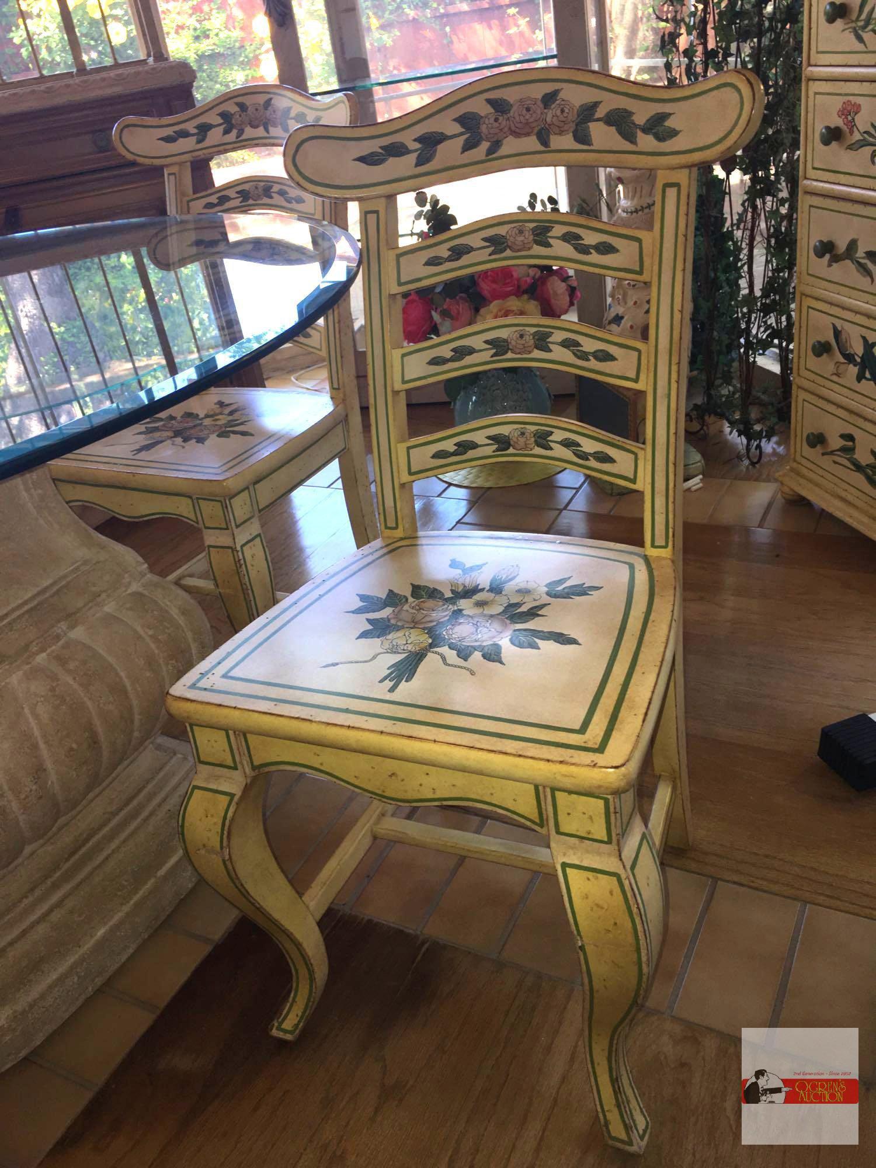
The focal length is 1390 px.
Ignore everything else; how wide is the artificial rose arrangement? Roughly is fine. 0.3 m
